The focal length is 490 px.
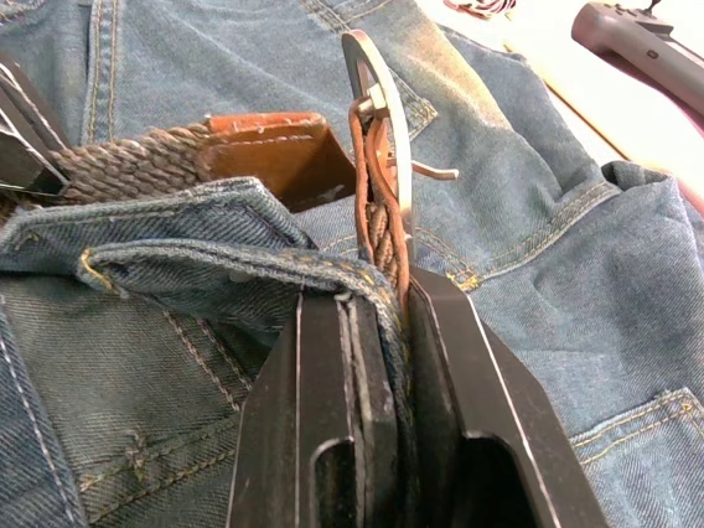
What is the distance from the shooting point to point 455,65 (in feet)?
1.037

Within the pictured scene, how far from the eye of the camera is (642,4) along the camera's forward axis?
53.0cm

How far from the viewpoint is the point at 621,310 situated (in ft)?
0.831

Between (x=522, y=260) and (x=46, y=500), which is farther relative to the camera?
(x=522, y=260)

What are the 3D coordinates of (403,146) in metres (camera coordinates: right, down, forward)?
(0.010, -0.022, 0.091)

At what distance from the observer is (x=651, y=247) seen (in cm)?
26.7

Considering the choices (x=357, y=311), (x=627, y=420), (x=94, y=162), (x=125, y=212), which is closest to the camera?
(x=357, y=311)

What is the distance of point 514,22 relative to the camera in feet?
1.789

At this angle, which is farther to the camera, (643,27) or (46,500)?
(643,27)

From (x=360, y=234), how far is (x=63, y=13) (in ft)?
0.720

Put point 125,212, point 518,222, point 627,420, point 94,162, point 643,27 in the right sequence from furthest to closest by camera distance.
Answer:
point 643,27 → point 518,222 → point 627,420 → point 94,162 → point 125,212

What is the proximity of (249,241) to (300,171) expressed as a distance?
32mm

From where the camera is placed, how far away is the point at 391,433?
0.060 m

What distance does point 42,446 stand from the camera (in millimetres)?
115

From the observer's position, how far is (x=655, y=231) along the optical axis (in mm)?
271

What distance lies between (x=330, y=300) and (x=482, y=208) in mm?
219

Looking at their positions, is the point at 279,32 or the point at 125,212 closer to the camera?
the point at 125,212

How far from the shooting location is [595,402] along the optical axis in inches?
8.65

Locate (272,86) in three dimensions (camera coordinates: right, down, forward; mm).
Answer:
(-41, -92, 254)

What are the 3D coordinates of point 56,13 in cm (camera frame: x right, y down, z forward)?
(-13.7, -11.7, 22.3)

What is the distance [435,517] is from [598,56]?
0.526 metres

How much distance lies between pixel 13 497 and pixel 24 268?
60mm

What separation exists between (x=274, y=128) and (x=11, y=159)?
0.231 ft
